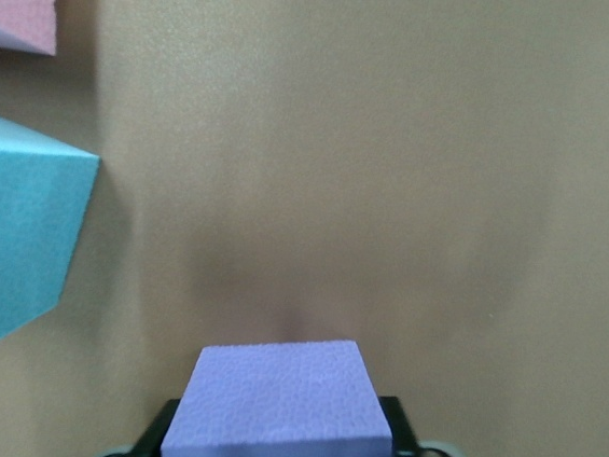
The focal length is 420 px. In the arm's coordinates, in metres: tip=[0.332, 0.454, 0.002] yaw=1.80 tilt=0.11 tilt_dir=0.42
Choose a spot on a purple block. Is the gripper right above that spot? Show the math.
Purple block: pixel (278, 433)
Where the gripper would land: (283, 400)
Error right in the picture ≈ 0.001 m
Error up in the picture ≈ 0.026 m (as if seen from straight overhead; perspective puts the point's pixel below the landing spot)
Picture right, in the arm's axes = (cos(yaw), sin(yaw)) = (cos(1.80), sin(1.80)) = (-0.227, 0.974)
Picture up, in the arm's axes = (-sin(yaw), cos(yaw)) = (-0.974, -0.227)
Move = error right * picture right + error up * picture up = 0.001 * (-0.227, 0.974) + 0.026 * (-0.974, -0.227) = (-0.026, -0.005) m
Goal = tip + move = (0.332, 0.454) + (-0.026, -0.005) = (0.306, 0.449) m
Length of the move = sqrt((-0.026)^2 + (-0.005)^2) = 0.026 m
Lined up (within 0.02 m)? 0.026 >= 0.02, so no
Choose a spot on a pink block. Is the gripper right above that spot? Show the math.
Pink block: pixel (10, 24)
Where the gripper would land: (283, 400)
Error right in the picture ≈ -0.074 m
Error up in the picture ≈ 0.135 m
Picture right, in the arm's axes = (cos(yaw), sin(yaw)) = (cos(1.80), sin(1.80)) = (-0.227, 0.974)
Picture up, in the arm's axes = (-sin(yaw), cos(yaw)) = (-0.974, -0.227)
Move = error right * picture right + error up * picture up = -0.074 * (-0.227, 0.974) + 0.135 * (-0.974, -0.227) = (-0.115, -0.103) m
Goal = tip + move = (0.332, 0.454) + (-0.115, -0.103) = (0.217, 0.351) m
Length of the move = sqrt((-0.115)^2 + (-0.103)^2) = 0.154 m
Lined up (within 0.02 m)? 0.154 >= 0.02, so no
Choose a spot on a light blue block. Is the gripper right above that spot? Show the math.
Light blue block: pixel (29, 182)
Where the gripper would land: (283, 400)
Error right in the picture ≈ -0.066 m
Error up in the picture ≈ 0.091 m
Picture right, in the arm's axes = (cos(yaw), sin(yaw)) = (cos(1.80), sin(1.80)) = (-0.227, 0.974)
Picture up, in the arm's axes = (-sin(yaw), cos(yaw)) = (-0.974, -0.227)
Move = error right * picture right + error up * picture up = -0.066 * (-0.227, 0.974) + 0.091 * (-0.974, -0.227) = (-0.074, -0.085) m
Goal = tip + move = (0.332, 0.454) + (-0.074, -0.085) = (0.258, 0.369) m
Length of the move = sqrt((-0.074)^2 + (-0.085)^2) = 0.113 m
Lined up (within 0.02 m)? 0.113 >= 0.02, so no
